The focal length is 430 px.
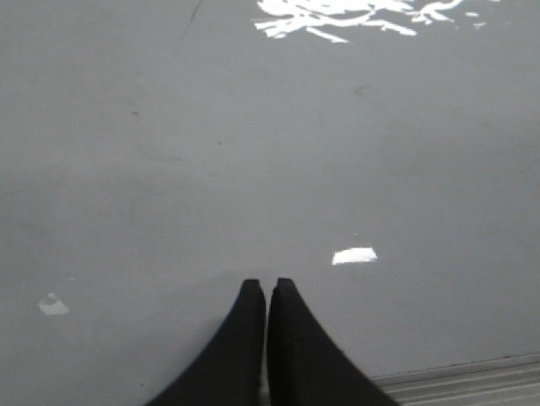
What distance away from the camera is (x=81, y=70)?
14.9 cm

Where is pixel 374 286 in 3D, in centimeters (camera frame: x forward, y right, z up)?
(14.8, 3.5, -2.8)

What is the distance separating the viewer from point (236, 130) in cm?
14.9

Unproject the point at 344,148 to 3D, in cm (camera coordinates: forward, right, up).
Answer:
(15.0, 2.6, 1.9)

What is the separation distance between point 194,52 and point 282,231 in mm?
69

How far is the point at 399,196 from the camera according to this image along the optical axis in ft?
0.489

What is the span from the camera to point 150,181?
14.8 centimetres

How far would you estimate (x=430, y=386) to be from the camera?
0.146 m

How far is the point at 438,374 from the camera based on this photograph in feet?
0.482

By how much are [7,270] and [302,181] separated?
10.2cm

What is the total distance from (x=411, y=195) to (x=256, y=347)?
89mm

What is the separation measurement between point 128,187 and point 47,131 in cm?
3.4

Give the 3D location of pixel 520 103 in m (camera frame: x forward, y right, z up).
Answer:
(0.151, 0.087, 0.035)

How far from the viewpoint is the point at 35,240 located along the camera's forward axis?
14.6 cm

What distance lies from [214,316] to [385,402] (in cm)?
8.8

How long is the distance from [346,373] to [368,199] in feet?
0.274

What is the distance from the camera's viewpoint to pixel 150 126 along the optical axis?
0.488 ft

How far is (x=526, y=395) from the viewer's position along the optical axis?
145 millimetres
